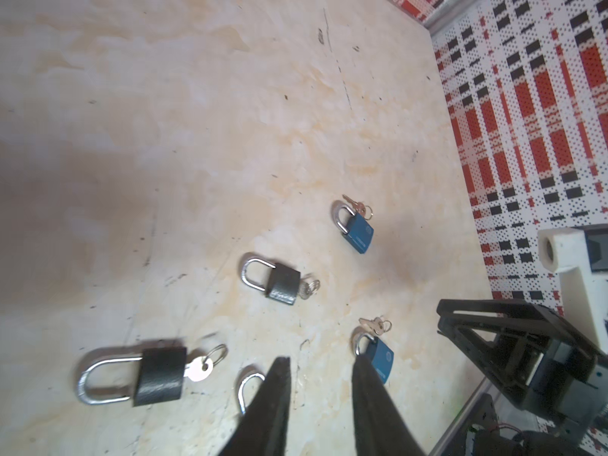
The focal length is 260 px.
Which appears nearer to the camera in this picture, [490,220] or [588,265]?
[588,265]

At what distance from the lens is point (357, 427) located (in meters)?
0.08

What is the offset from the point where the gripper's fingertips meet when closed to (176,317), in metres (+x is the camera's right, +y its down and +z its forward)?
(-0.102, 0.014, 0.110)

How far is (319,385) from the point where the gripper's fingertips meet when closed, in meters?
0.20

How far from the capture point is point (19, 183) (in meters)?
0.17

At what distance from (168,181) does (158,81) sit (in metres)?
0.08

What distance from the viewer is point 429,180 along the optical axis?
18.24 inches

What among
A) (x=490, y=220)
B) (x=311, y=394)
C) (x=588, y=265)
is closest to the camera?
(x=588, y=265)

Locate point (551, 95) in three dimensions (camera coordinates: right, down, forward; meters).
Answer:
(0.492, -0.246, 0.474)

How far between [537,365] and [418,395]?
0.20 m

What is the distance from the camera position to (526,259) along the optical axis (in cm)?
53.8

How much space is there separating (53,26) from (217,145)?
0.415 feet

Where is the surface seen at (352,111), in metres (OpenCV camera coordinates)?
(0.072, -0.159, 0.369)

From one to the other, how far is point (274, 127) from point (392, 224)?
21.3cm

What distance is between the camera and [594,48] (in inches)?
16.61

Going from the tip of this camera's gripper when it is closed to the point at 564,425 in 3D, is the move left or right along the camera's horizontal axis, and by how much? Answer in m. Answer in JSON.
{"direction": "right", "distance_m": 0.176}

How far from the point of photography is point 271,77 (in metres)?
0.29

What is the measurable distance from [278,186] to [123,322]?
0.17 m

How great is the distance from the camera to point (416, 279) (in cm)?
38.7

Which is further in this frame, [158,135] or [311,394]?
[311,394]

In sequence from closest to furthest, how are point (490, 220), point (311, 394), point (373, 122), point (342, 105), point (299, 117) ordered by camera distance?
point (311, 394), point (299, 117), point (342, 105), point (373, 122), point (490, 220)

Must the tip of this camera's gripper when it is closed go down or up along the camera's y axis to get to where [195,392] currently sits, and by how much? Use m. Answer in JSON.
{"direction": "down", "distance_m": 0.067}

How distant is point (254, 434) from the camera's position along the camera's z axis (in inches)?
2.42

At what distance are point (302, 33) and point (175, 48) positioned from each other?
175 mm

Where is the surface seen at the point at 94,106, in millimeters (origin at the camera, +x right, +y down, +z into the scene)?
(-153, -83, 198)

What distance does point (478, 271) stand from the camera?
0.52 m

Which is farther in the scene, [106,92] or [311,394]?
[311,394]
